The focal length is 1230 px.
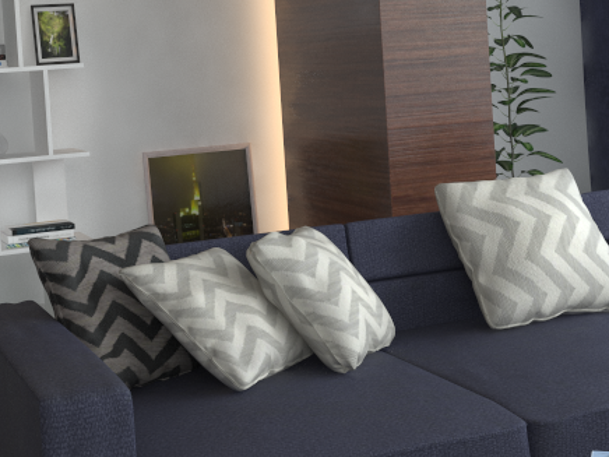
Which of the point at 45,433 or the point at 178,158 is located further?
the point at 178,158

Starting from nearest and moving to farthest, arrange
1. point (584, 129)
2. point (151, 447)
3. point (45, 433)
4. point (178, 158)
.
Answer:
point (45, 433) → point (151, 447) → point (178, 158) → point (584, 129)

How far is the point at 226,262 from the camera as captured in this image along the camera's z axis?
316 centimetres

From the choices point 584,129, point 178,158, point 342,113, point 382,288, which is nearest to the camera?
point 382,288

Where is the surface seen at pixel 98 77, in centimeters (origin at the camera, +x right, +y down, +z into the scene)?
(-89, -65, 527)

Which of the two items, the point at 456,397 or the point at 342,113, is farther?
the point at 342,113

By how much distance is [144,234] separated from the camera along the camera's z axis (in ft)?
10.4

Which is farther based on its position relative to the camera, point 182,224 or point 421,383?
point 182,224

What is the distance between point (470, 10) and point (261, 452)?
256cm

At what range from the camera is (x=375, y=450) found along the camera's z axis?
2514 mm

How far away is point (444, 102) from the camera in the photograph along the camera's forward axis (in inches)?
182

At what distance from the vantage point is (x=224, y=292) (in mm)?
3013

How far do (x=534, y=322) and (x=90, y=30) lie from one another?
2.64 m

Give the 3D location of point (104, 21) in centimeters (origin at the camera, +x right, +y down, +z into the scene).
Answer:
(-86, -89, 525)

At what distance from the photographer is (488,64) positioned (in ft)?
15.3

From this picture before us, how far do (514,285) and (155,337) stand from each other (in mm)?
977

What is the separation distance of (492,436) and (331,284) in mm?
644

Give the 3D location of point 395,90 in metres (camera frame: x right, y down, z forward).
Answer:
(0.34, -0.51, 4.54)

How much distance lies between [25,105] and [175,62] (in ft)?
2.23

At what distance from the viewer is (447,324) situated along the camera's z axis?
3512 mm

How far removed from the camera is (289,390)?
9.44 feet

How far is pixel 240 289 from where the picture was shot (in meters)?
3.06

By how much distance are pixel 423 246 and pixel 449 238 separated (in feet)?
0.28
